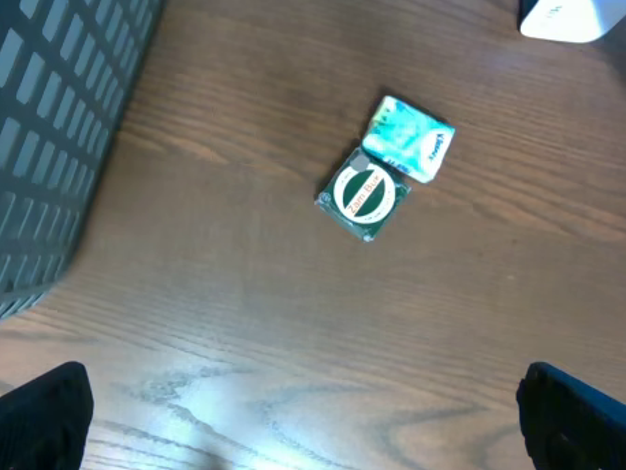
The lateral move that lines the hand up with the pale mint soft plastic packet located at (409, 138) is 0.098 meters to the right.
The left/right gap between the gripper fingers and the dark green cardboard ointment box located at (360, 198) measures 0.053 meters to the right.
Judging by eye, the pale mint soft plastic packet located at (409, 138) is 0.401 meters from the camera.
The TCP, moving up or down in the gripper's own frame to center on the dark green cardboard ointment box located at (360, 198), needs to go 0.076 meters down.
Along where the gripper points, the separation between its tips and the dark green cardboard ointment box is 0.302 meters.
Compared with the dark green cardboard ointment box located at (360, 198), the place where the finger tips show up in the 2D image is lower.
